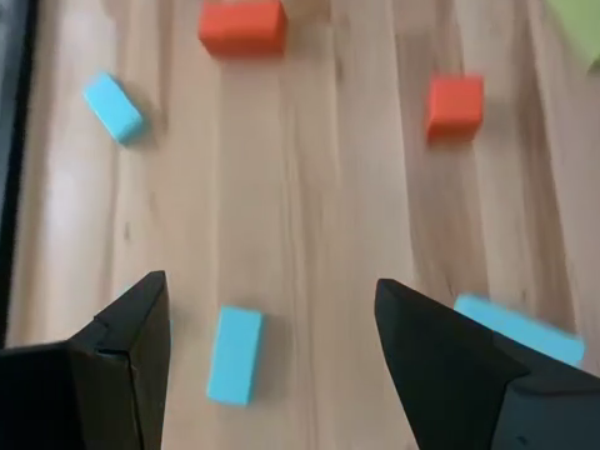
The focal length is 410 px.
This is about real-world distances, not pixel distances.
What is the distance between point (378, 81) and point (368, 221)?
10.3 centimetres

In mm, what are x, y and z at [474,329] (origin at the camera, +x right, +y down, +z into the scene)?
(32, 19, 77)

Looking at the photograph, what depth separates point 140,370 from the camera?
67mm

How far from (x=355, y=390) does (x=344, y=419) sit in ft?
0.063

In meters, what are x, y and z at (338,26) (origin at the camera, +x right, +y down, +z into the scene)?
(0.029, -0.151, 0.312)

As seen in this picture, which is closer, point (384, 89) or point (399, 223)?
point (399, 223)

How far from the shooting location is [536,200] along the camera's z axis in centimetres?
26.5

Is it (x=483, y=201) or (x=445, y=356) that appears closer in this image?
(x=445, y=356)

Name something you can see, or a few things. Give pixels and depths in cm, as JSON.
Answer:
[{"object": "light blue bar", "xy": [235, 356], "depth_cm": 25.8}]

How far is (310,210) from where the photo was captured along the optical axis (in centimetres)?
28.8

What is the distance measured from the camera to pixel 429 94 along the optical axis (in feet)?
0.872

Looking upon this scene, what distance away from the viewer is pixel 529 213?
0.264 meters

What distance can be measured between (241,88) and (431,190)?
0.533 feet

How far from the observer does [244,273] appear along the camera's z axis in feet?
0.942

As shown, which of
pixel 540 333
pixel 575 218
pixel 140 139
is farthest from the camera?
pixel 140 139

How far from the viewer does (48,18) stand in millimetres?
365

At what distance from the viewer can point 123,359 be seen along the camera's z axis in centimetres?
5.8

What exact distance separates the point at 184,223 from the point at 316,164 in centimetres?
10.9
